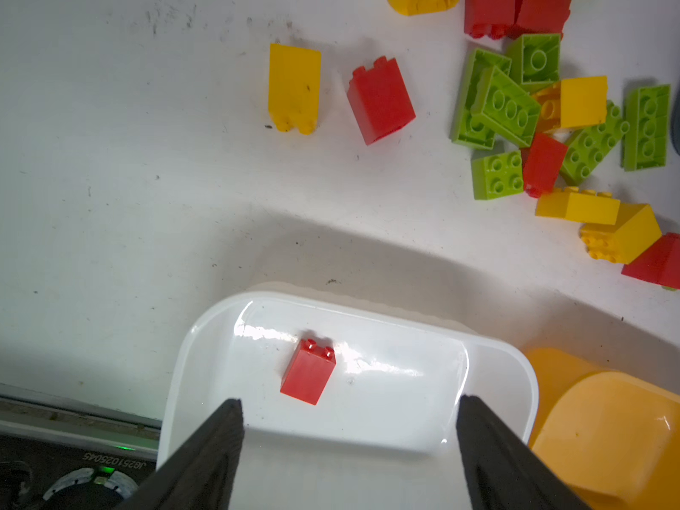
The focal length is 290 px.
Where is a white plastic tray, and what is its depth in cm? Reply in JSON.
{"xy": [364, 450], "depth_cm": 26.4}
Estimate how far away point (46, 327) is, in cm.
21.0
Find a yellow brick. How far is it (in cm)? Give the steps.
Location: (294, 62)
Opposite edges: (269, 88), (319, 90)
Apparent span = √((319 - 269)² + (90 - 88)²) = 50 px
Actual span ≈ 3.1 cm
Distance = focal length × actual span / apparent span = 290 × 3.1 / 50 = 18.0 cm
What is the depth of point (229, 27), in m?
0.20
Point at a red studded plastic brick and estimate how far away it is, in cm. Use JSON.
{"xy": [665, 266], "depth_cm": 24.8}
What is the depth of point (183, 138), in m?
0.21
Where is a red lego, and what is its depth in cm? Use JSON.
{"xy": [376, 94], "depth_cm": 19.1}
